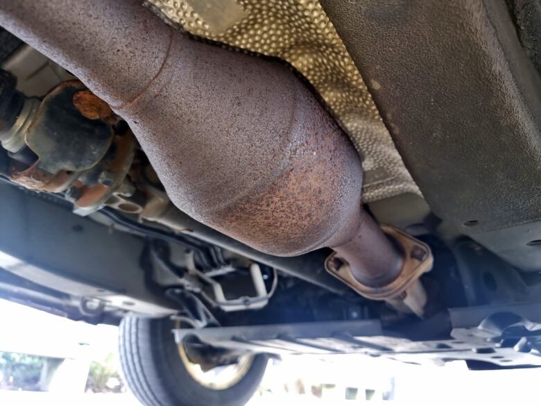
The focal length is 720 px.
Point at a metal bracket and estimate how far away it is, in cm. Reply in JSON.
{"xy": [403, 284], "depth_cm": 78.1}
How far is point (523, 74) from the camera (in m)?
0.544
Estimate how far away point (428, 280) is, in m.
0.923
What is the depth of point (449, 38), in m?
0.508
